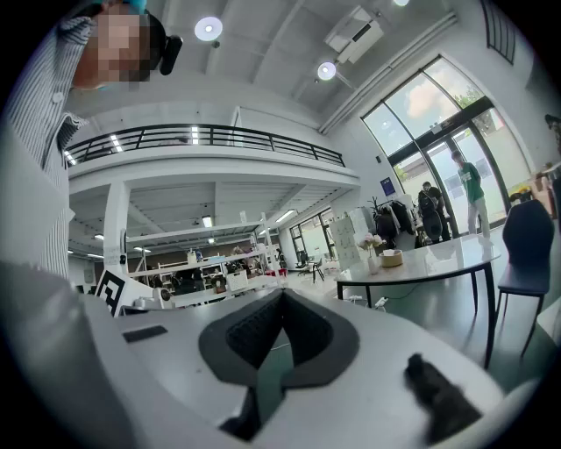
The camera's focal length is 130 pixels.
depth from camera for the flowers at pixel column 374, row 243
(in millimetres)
843mm
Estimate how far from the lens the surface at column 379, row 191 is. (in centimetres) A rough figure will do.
329cm
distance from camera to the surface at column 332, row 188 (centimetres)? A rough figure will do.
425cm
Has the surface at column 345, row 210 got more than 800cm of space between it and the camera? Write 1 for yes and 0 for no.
0
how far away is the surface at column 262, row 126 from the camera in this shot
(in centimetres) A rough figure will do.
305cm
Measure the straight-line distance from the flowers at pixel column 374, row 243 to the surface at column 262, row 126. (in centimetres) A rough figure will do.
372cm
